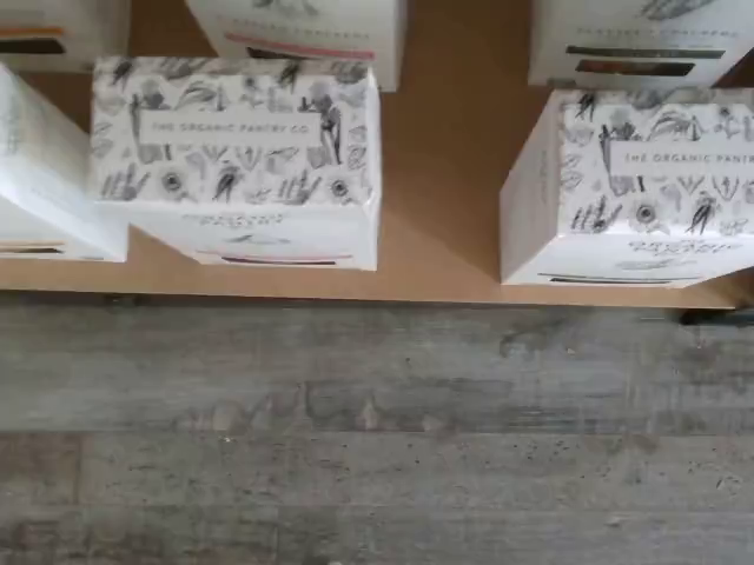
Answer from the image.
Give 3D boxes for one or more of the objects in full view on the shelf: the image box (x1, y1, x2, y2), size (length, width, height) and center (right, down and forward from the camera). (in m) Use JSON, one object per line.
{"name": "white patterned box", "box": [90, 58, 382, 271], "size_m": [0.122, 0.070, 0.187], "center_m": [-0.057, -0.050, 0.394]}

